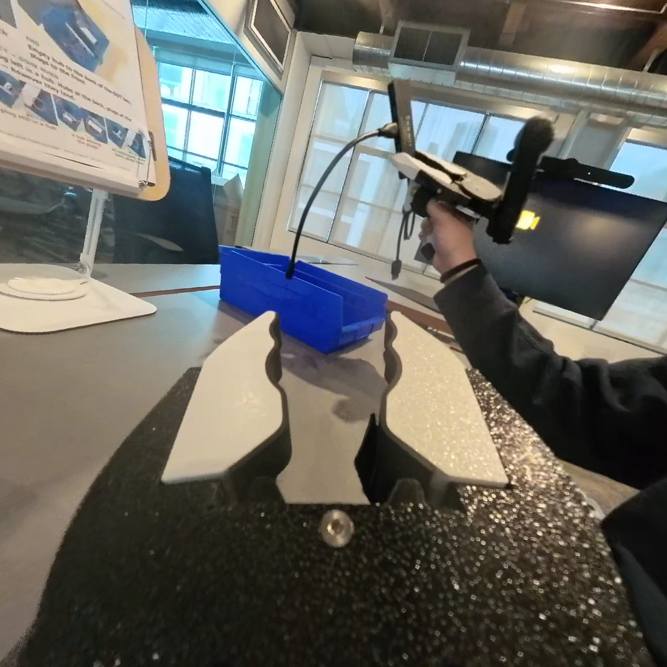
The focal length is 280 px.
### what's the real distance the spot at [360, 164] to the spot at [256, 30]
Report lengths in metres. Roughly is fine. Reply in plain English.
approx 1.8 metres

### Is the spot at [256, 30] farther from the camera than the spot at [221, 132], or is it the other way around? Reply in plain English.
It's the spot at [221, 132].

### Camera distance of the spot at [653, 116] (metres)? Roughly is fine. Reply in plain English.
I'd estimate 2.6 metres.

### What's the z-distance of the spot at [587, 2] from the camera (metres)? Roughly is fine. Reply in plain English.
About 2.2 metres from the camera.

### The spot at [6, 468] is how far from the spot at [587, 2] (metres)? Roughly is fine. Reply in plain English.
4.0 metres

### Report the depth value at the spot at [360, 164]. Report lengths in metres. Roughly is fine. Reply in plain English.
It's about 4.0 metres away.

